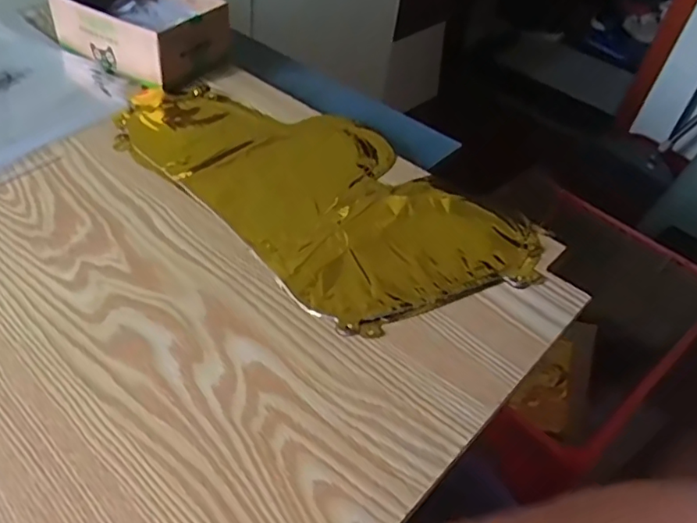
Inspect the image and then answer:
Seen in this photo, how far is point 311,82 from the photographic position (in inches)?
30.27

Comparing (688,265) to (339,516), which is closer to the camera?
(339,516)

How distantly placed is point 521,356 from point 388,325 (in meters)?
0.10

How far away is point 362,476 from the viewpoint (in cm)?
35.3

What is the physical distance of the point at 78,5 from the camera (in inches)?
25.11

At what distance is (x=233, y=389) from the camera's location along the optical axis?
1.271 feet

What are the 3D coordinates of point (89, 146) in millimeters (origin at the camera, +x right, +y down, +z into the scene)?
(-267, -119, 570)

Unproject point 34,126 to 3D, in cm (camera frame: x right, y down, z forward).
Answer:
(-33.3, -14.3, 58.3)

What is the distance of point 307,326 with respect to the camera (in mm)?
433

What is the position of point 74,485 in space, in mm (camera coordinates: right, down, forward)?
(-163, 133, 328)

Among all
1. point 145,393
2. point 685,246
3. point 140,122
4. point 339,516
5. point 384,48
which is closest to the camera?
point 339,516

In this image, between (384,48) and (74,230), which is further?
(384,48)

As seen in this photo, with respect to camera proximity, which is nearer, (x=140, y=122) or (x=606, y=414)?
(x=140, y=122)

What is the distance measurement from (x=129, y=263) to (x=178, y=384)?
0.422ft

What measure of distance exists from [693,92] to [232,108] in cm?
200.3

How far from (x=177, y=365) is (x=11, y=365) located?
0.375 feet

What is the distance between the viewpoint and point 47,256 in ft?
1.50

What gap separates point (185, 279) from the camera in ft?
1.48

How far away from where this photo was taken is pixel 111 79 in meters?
0.67

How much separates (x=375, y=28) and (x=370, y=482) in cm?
131.3

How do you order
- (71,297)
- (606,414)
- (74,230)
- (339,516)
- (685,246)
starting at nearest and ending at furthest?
1. (339,516)
2. (71,297)
3. (74,230)
4. (606,414)
5. (685,246)

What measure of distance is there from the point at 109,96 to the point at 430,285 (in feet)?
1.43

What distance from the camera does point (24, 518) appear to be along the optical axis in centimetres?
31.2
